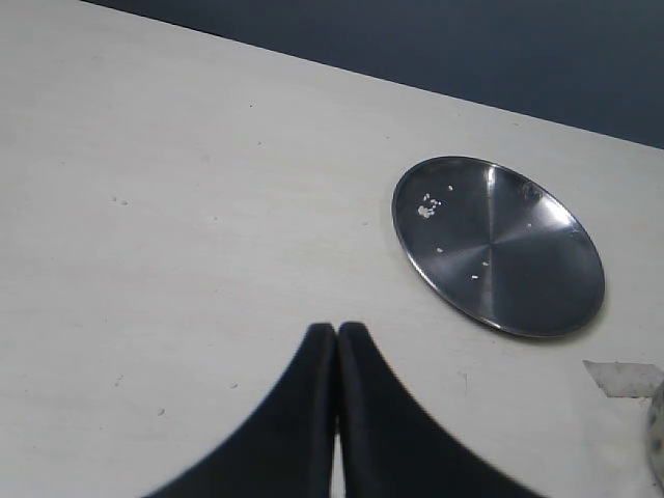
How far is the plate near (x=498, y=246) to pixel (x=609, y=67)? In centimetres, please.
A string stretched from the plate near (x=498, y=246) to pixel (x=609, y=67) would measure 49.3 cm.

What depth would a depth sensor at the camera report for pixel (x=496, y=426)? In centimetres, please.
From the look of it, pixel (x=496, y=426) is 35.0 cm from the camera.

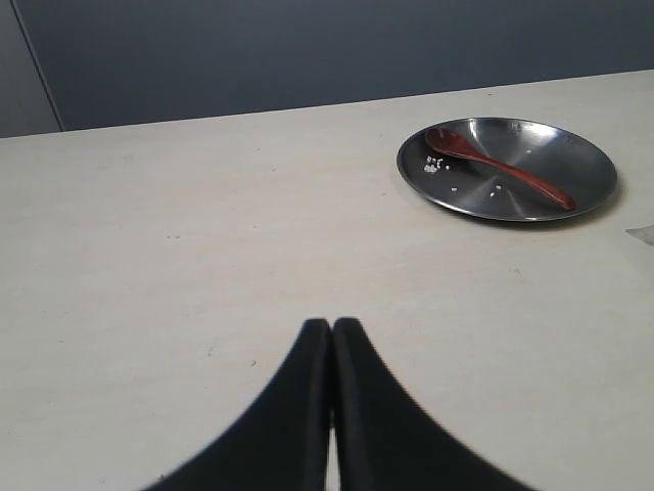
How far is pixel (x=85, y=365) to the spoon near (x=501, y=168)? In centimetres, please.
A string stretched from pixel (x=85, y=365) to the spoon near (x=501, y=168) would measure 38.2 cm.

What depth would a depth sensor at the camera report for the spoon near (x=501, y=168)? In centimetres, please.
From the look of it, the spoon near (x=501, y=168) is 47.6 cm from the camera.

